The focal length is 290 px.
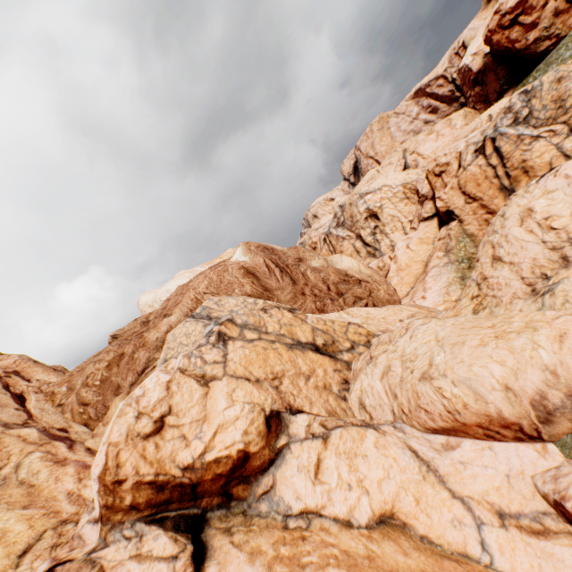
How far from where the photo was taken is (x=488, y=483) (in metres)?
5.47

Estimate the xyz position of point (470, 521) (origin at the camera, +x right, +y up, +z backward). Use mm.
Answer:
(3380, -4313, -5238)

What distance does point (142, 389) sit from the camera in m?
8.50

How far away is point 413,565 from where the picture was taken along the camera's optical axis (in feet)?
16.0

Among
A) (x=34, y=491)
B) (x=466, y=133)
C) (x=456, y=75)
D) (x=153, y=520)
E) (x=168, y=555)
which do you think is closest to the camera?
(x=168, y=555)

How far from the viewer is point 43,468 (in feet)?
31.1

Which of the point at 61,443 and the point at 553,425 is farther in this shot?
the point at 61,443

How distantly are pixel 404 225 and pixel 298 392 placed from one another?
35.7m

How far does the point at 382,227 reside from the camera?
1590 inches

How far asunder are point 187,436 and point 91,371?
1029cm

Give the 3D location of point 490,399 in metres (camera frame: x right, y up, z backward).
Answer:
(4.01, -2.24, -5.62)

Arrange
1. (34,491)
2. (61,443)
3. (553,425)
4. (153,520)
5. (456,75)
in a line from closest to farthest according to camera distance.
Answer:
(553,425) < (153,520) < (34,491) < (61,443) < (456,75)

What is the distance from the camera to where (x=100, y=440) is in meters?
11.4

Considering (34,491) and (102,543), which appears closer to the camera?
(102,543)

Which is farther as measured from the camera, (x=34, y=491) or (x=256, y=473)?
(x=34, y=491)

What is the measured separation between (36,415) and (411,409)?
15.8m

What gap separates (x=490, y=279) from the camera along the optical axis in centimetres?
812

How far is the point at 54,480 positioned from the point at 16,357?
13525 millimetres

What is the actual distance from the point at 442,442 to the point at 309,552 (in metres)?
3.63

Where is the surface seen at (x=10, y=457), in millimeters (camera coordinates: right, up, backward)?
(-9211, -5718, -9555)

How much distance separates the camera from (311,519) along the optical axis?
6.47m

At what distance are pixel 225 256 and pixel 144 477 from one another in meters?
25.5

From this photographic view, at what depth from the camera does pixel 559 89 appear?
17.6 meters
